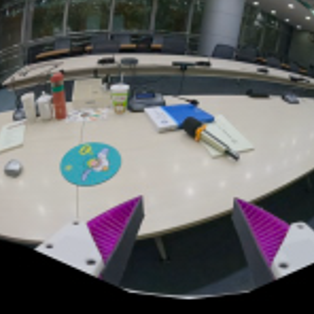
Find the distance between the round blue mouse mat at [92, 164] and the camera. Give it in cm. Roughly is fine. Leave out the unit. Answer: 60
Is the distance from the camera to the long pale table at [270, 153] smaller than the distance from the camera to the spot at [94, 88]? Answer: Yes.
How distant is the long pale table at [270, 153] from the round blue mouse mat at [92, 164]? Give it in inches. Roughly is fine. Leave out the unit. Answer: 28
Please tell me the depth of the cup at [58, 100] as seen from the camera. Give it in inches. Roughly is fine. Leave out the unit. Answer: 30
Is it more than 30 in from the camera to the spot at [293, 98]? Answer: Yes.
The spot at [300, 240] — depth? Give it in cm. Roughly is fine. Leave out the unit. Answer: 7
